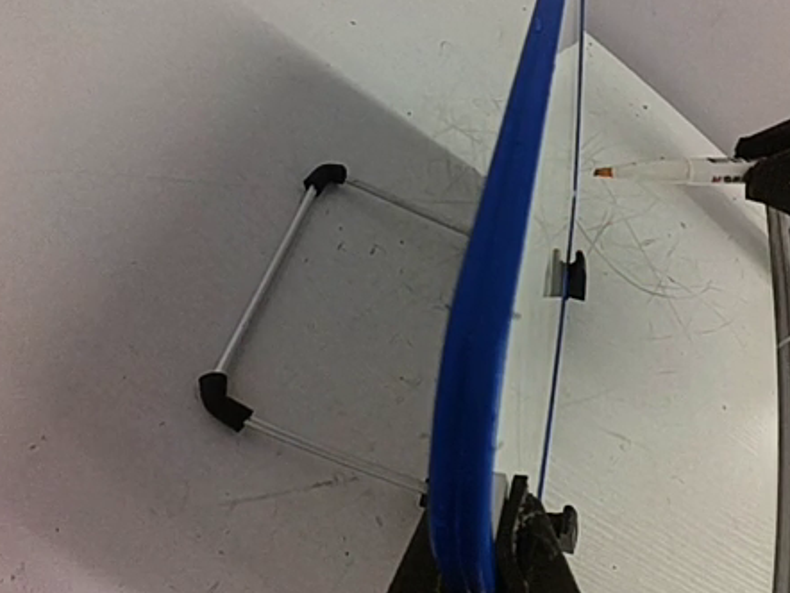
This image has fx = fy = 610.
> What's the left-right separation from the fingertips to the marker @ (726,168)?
right: 3.5 inches
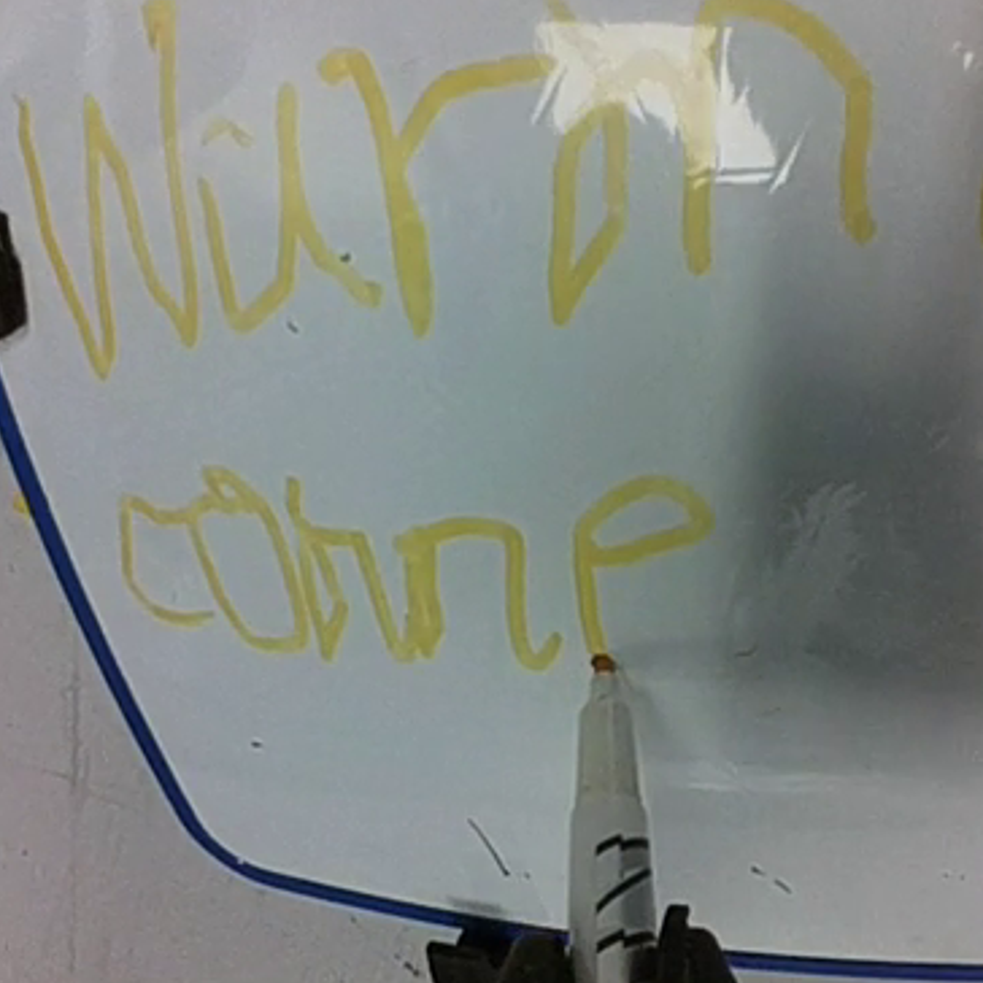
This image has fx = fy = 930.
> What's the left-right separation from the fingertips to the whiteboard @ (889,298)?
right: 1.2 inches
